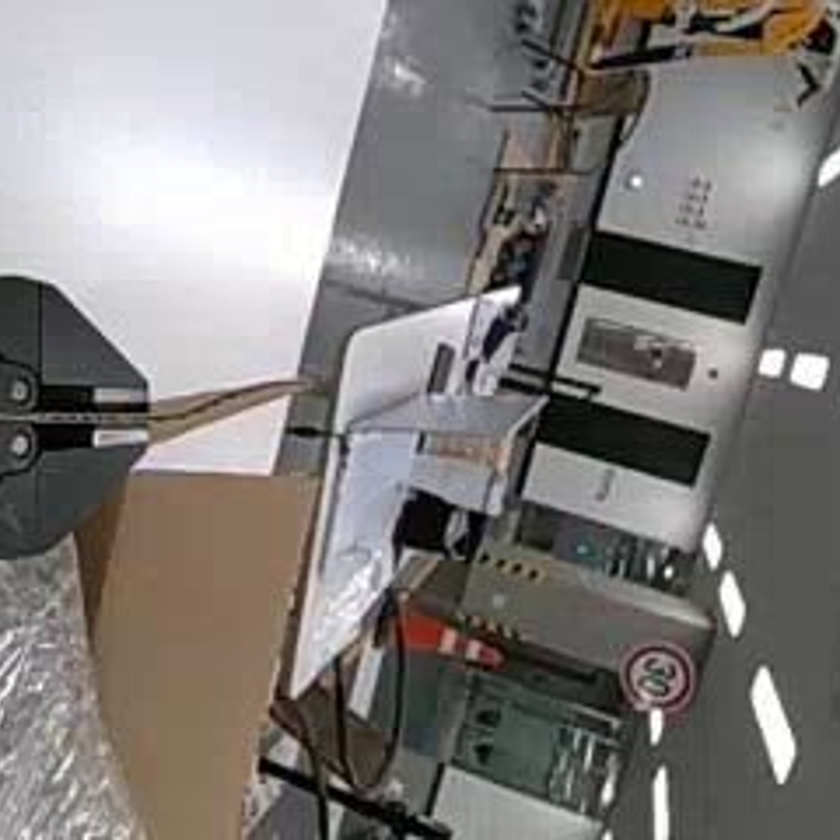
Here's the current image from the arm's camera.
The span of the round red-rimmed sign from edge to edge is 0.46m.
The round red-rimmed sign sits 4.82m from the camera.
